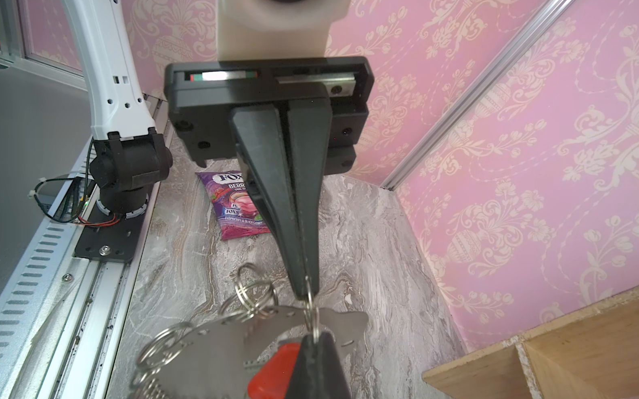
Q1. Give me the range from the camera to the spot at column 89, row 333. Use m.
A1. Approximately 0.339 m

Q2. Camera-to-spot at column 181, row 42 range? Use m.
A2. Approximately 0.583 m

Q3. Tell me the depth offset from the spot at column 147, row 204 to the spot at column 452, row 55. Use m.
A3. Approximately 0.243 m

Q4. Which one is less deep in the scene, the spot at column 370, row 29 or the spot at column 427, row 130?
A4. The spot at column 370, row 29

Q5. I'd like the distance from the camera to the spot at column 507, row 214. Use m.
A5. Approximately 0.678 m

